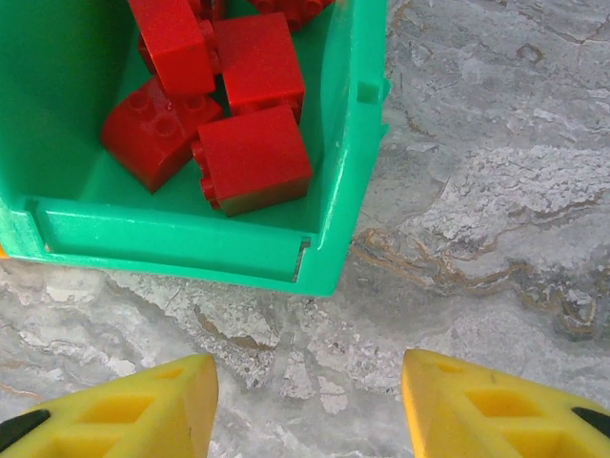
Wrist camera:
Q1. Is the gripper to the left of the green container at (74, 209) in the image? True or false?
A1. false

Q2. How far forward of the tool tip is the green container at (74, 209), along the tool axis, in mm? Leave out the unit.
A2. 45

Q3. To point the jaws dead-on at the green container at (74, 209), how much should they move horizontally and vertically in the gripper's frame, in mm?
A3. left: 78, up: 25

